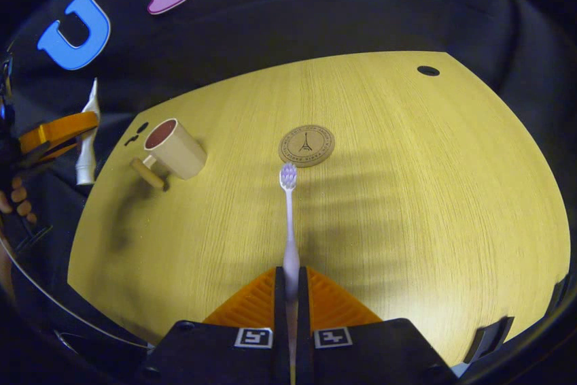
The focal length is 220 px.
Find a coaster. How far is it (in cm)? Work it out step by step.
Pixel: (306, 145)
Opposite edges: (279, 146), (334, 146)
Apparent size = 334 − 279 = 55 px
True size ≈ 9.2 cm
Depth = focal length × true size / apparent size = 220 × 9.2 / 55 = 36.8 cm
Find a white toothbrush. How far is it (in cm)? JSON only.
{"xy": [289, 171], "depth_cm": 17.7}
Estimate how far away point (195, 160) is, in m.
0.383
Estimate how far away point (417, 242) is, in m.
0.215
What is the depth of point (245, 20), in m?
0.372
